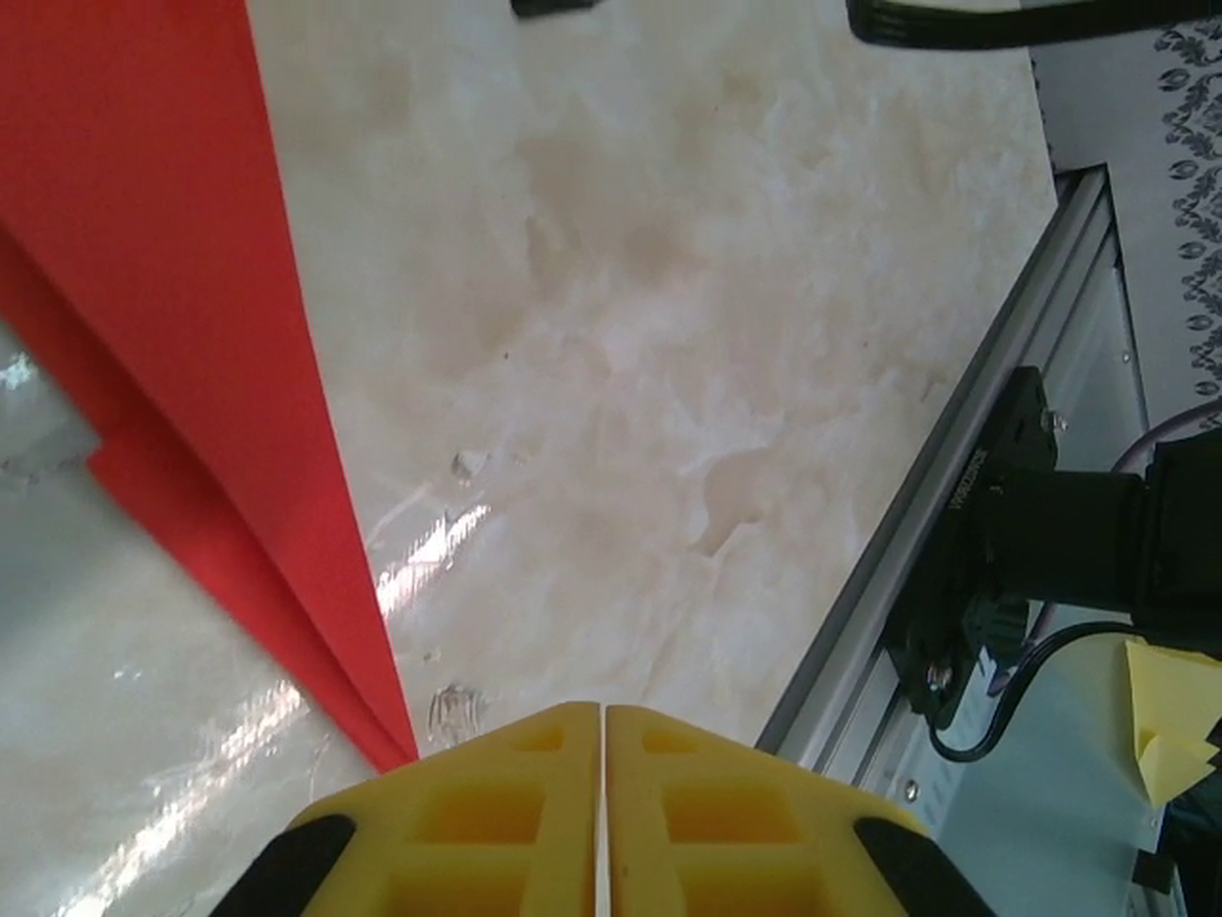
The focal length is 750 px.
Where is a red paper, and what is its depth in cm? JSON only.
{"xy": [142, 201], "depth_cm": 12.5}
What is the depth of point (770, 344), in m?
0.252
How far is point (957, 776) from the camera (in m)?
0.365
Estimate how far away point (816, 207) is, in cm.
26.8
